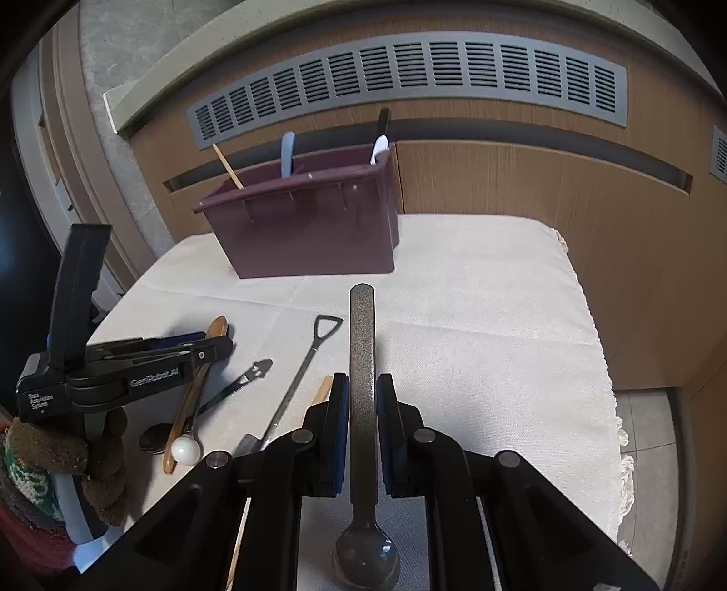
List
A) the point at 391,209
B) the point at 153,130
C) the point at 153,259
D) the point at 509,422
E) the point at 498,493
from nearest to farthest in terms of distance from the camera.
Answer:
the point at 498,493, the point at 509,422, the point at 391,209, the point at 153,130, the point at 153,259

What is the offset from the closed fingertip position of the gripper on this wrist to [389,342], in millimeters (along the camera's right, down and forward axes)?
(19, -12, 71)

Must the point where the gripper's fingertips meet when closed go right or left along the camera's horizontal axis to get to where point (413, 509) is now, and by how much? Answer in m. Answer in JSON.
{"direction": "right", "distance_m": 0.025}

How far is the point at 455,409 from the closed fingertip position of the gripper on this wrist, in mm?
65

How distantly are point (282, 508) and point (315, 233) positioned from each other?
22.0 cm

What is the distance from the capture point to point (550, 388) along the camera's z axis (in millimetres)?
146

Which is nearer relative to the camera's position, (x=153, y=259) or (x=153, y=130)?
(x=153, y=130)

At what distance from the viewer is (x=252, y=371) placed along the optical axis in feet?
0.664

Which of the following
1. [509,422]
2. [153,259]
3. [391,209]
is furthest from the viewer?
[153,259]

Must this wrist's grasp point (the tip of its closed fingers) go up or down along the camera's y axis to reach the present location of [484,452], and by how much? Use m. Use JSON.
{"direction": "down", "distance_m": 0.044}

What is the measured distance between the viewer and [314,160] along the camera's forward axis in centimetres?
25.8

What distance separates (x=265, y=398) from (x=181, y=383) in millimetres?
63

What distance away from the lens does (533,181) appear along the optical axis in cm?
25.8

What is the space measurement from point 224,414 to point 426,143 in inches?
13.01

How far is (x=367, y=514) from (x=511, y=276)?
0.721 ft

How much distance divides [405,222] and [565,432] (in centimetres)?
27.6

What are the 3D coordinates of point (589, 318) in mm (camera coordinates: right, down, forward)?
(186, 9, 173)

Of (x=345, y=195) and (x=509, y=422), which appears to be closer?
(x=509, y=422)

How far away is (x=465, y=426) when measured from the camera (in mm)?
145

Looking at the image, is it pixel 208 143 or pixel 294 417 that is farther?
pixel 208 143

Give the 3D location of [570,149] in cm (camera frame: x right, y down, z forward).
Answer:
(24.1, -18.4, 21.6)

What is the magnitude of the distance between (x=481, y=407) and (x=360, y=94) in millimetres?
321

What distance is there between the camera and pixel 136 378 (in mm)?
110

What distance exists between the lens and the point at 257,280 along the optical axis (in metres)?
0.291

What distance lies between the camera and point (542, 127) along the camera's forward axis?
21.2cm

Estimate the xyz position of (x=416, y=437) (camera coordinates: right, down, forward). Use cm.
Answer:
(1.6, 3.7, 7.4)

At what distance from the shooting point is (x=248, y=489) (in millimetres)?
60
